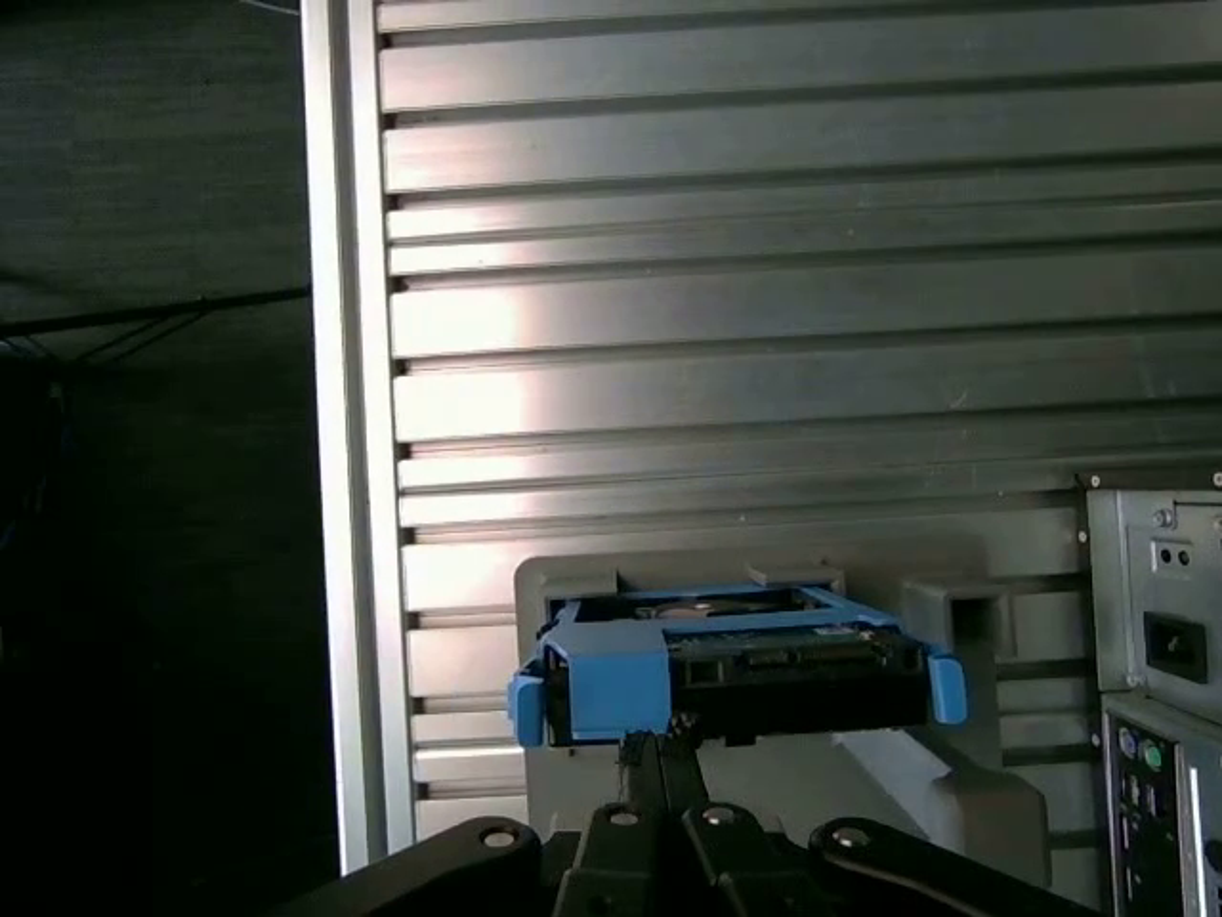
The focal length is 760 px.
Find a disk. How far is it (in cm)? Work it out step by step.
Position in the image: (783, 675)
Endpoints: (515, 671), (956, 660)
Size in pixels = √((956 − 515)² + (671 − 660)²) = 441 px
Physical size ≈ 11.2 cm
Depth = focal length × physical size ÷ size in pixels = 760 × 11.2 ÷ 441 = 19.3 cm
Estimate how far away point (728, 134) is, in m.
0.355
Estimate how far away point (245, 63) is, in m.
1.155
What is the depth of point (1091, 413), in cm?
35.1
